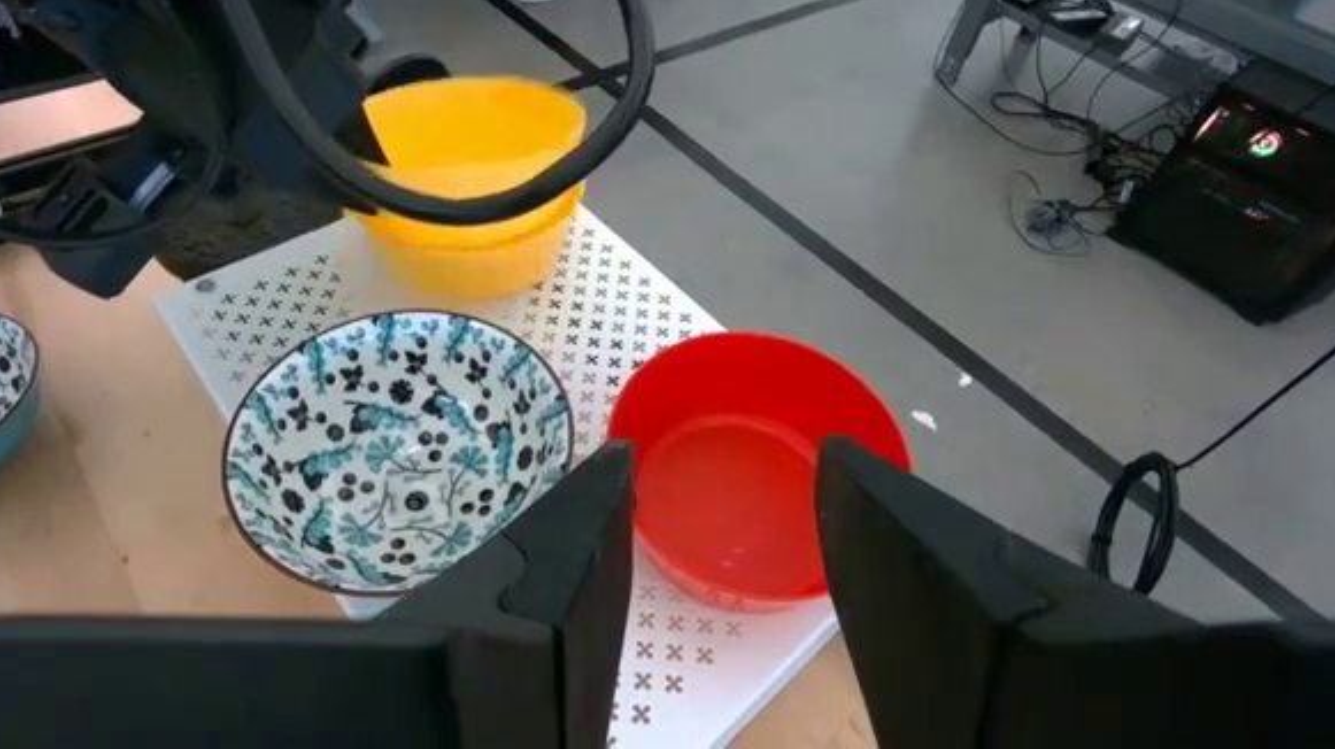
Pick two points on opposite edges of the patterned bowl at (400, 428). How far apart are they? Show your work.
True span ≈ 11.7 cm
Edges: (252, 547), (525, 343)
Span in the image = sqrt((525 - 252)^2 + (547 - 343)^2) = 341 px
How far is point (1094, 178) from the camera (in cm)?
224.2
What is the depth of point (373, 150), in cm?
31.7
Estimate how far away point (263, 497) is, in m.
0.25
